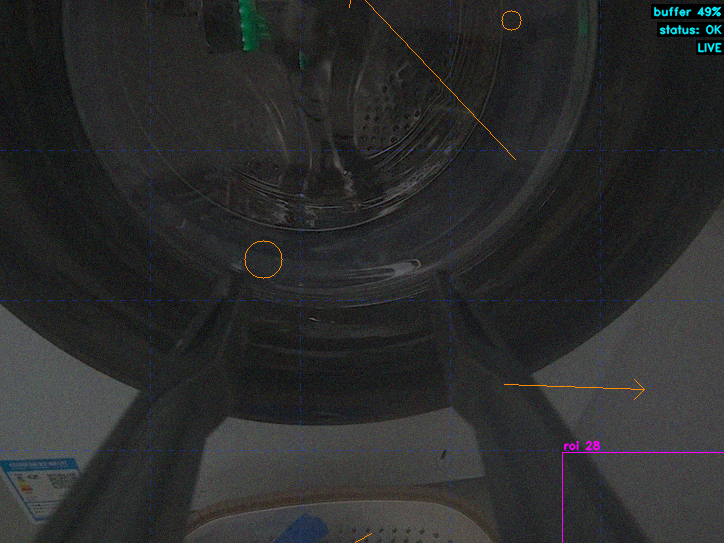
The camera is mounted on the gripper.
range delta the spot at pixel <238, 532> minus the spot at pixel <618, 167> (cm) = 10.1
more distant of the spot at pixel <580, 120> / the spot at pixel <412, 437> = spot at pixel <412, 437>
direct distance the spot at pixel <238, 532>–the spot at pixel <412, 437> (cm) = 19.1
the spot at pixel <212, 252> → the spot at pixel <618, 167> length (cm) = 28.8
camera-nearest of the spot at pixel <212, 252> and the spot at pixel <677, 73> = spot at pixel <677, 73>
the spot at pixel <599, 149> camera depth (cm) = 28.8
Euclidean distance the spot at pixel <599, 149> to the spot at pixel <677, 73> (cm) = 5.9
